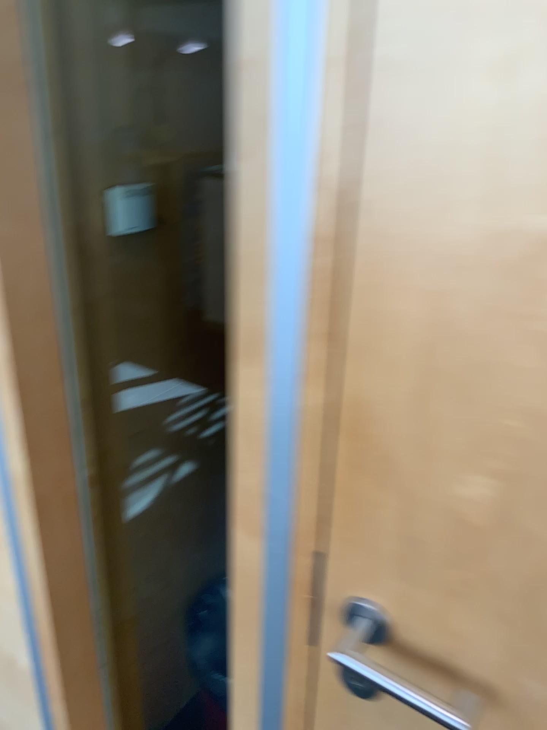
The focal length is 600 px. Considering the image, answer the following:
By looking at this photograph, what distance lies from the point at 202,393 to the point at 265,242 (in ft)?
2.45

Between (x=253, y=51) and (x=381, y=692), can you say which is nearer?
(x=381, y=692)

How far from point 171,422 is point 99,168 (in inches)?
18.8

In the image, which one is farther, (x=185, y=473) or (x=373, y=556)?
(x=185, y=473)

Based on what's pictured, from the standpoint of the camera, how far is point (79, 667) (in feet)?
4.03

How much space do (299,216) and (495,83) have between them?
196 millimetres

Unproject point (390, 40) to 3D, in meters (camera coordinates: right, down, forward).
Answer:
(0.09, -0.24, 0.46)

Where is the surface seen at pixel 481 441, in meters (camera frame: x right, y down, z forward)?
(0.18, 0.07, 0.52)

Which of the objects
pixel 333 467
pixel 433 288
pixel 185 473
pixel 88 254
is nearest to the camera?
pixel 433 288

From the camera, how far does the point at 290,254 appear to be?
574mm

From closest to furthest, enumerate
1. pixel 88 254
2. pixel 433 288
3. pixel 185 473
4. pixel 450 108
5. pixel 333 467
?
pixel 450 108
pixel 433 288
pixel 333 467
pixel 88 254
pixel 185 473

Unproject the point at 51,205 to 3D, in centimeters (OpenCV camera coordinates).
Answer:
(-34, -24, 94)

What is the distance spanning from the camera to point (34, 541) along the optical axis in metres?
1.07

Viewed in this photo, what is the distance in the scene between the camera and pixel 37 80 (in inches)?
32.8

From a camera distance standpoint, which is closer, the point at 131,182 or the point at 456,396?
the point at 456,396

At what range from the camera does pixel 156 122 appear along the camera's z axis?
1.07m

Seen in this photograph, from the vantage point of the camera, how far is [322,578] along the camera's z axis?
0.68 meters

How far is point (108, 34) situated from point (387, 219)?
67 centimetres

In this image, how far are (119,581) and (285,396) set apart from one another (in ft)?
2.95

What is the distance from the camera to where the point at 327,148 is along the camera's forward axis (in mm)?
512

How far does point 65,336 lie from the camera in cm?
95

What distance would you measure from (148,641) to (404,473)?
1.15m

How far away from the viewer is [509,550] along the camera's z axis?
20.9 inches
